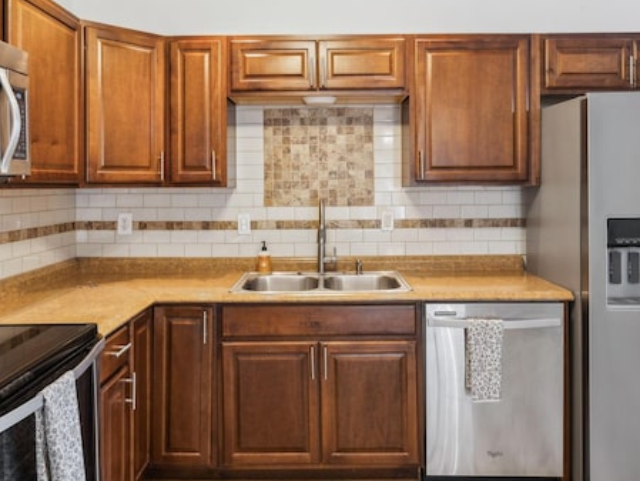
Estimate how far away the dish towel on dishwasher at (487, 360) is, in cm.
240.0
